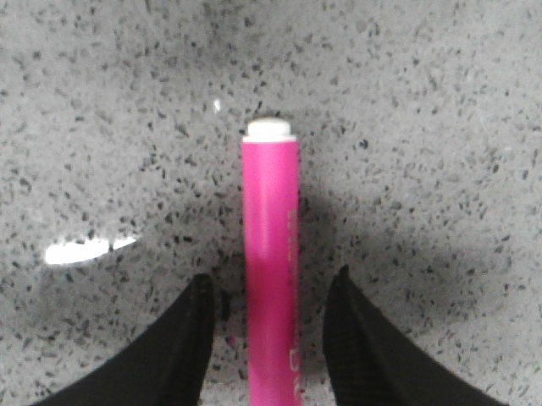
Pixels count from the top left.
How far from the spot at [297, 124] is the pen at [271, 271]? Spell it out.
four centimetres
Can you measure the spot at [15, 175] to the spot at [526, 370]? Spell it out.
seventeen centimetres
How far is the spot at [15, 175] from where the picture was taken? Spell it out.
twelve centimetres
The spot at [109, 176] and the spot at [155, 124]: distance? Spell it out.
two centimetres
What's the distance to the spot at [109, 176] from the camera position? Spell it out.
twelve centimetres
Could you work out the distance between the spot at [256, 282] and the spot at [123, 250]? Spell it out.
four centimetres
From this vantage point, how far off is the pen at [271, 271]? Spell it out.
eleven centimetres
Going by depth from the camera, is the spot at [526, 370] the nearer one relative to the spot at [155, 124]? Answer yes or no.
no
